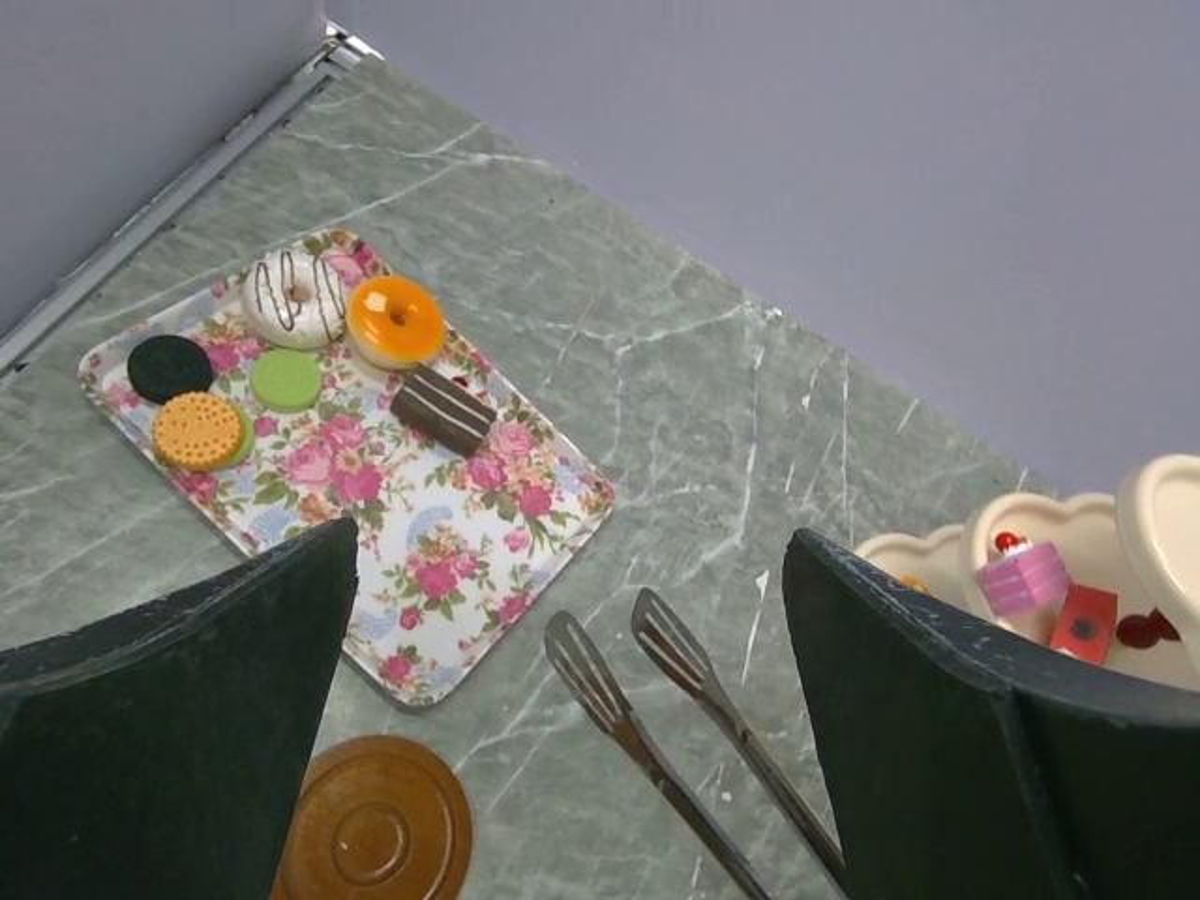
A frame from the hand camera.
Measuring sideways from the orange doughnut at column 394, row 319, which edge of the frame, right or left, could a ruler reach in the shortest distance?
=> left
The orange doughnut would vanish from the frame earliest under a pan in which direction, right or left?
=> right
